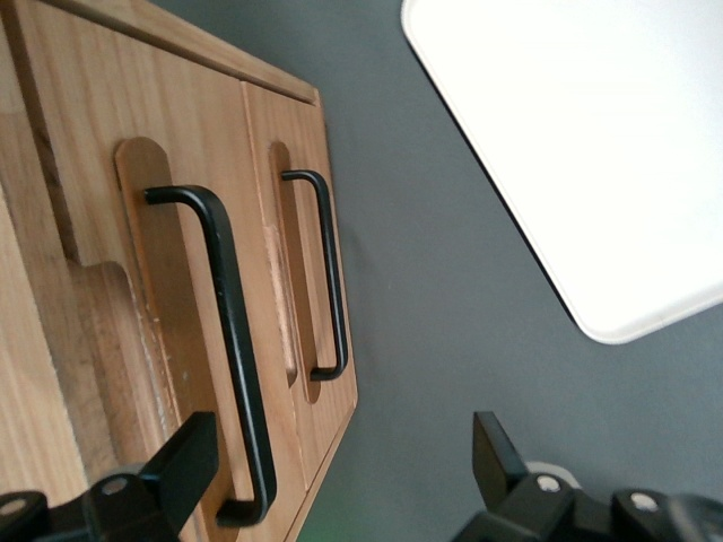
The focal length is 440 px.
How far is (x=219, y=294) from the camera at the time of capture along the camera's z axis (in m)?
0.185

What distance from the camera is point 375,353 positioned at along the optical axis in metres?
0.491

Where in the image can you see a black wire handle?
(232, 339)

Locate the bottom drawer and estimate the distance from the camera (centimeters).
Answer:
[311,271], 36.9 centimeters

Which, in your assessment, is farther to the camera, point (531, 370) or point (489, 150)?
point (531, 370)

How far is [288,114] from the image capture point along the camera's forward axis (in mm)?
351

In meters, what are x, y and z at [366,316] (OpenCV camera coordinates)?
(0.000, 0.050, 0.482)

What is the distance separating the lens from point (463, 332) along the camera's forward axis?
46.1 centimetres

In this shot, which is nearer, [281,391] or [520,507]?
[520,507]

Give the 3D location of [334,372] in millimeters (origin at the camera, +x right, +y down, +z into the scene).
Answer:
(-26, 82, 353)

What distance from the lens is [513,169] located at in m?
0.409

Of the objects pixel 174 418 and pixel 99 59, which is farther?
pixel 174 418

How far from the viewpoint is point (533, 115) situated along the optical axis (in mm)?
394

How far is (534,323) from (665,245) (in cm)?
13.7

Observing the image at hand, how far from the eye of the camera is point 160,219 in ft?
0.623

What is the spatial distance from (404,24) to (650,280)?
330 millimetres

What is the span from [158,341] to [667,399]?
0.468 meters

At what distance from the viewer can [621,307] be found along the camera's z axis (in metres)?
0.417

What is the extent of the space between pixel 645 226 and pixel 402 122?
0.245 meters
